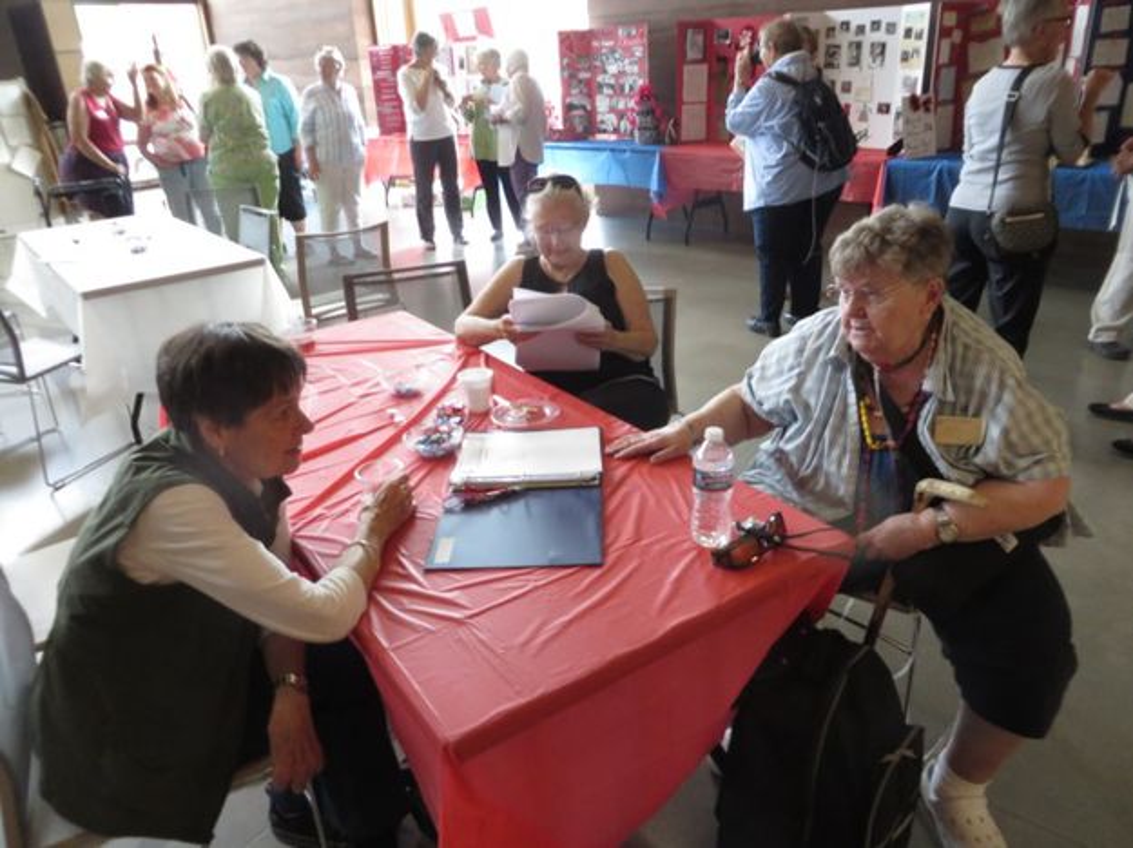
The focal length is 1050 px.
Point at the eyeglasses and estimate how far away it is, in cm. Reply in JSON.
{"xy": [861, 294], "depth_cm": 180.3}
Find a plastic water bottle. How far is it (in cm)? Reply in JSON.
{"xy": [713, 490], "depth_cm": 175.6}
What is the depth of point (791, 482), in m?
2.083
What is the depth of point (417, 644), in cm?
151.8
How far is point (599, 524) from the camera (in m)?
1.762
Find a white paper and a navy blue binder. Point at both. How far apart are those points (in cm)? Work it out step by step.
White paper: pixel (528, 457), depth: about 198.7 cm
Navy blue binder: pixel (522, 531), depth: about 175.5 cm
Gap in the image plane: about 11.6 cm
Depth gap = 198.7 - 175.5 = 23.2 cm
Distance = sqrt(gap in the image plane^2 + depth gap^2) = sqrt(11.6^2 + 23.2^2) = 25.9 cm
